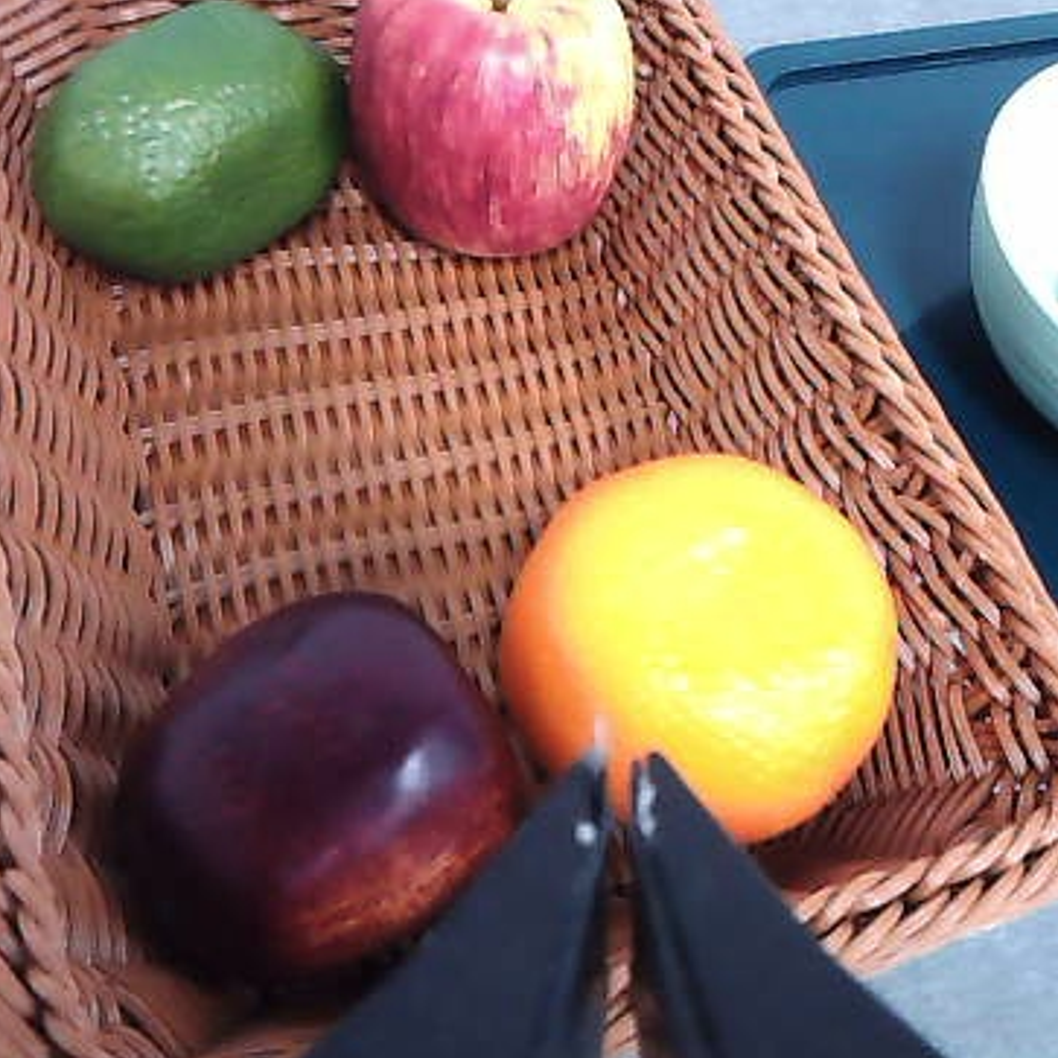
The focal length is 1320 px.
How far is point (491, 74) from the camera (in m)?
0.30
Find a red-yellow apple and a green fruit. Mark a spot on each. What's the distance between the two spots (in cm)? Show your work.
Red-yellow apple: pixel (494, 91), depth ≈ 30.4 cm
Green fruit: pixel (190, 141), depth ≈ 30.0 cm
Difference in the image plane ≈ 6.9 cm
Depth difference = 30.4 - 30.0 = 0.4 cm
Straight-line distance = √(difference in the image plane² + depth difference²) = √(6.9² + 0.4²) = 6.9 cm
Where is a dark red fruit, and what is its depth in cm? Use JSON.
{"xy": [316, 785], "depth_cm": 21.3}
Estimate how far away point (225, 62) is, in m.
0.31
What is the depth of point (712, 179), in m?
0.33
